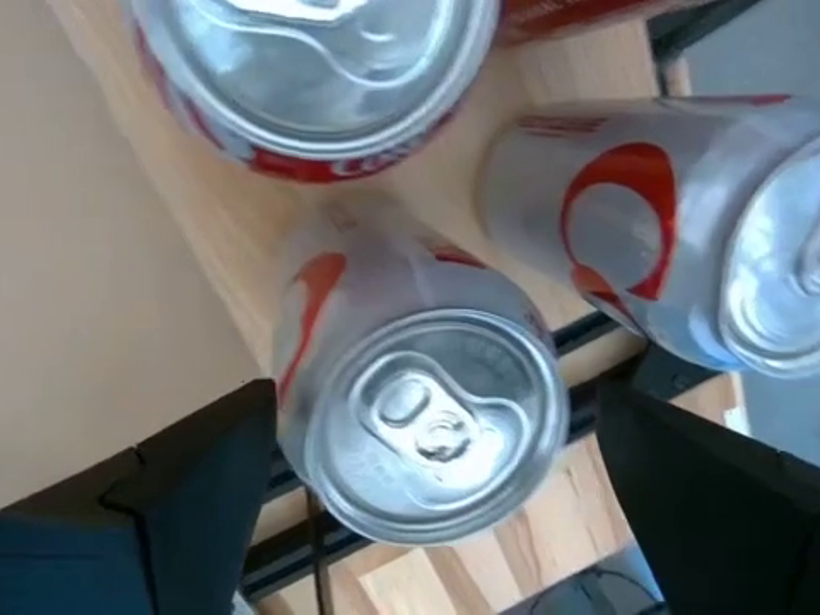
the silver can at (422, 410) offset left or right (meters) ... left 0.003
